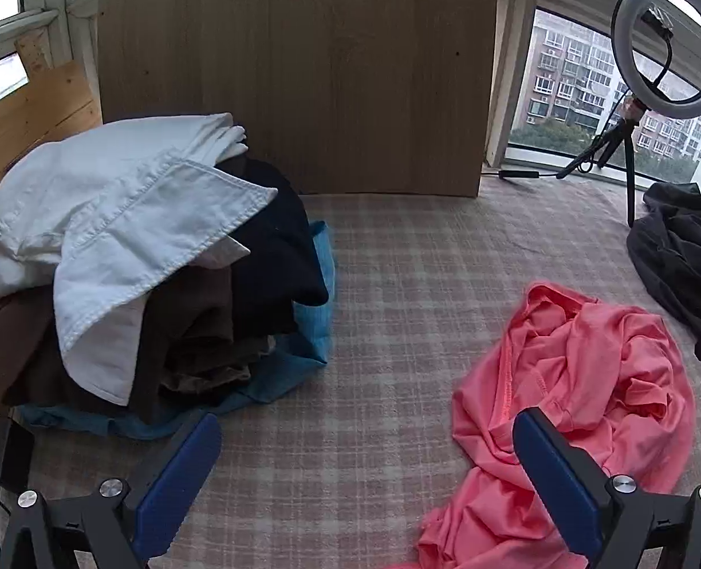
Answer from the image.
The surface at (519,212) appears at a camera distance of 0.473 m.
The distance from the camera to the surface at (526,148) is 0.600 m.
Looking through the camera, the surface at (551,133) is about 0.573 m away.
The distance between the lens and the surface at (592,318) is 0.270 m.
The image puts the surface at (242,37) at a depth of 0.357 m.
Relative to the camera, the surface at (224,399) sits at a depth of 0.257 m.
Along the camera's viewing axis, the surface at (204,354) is 0.215 m out.
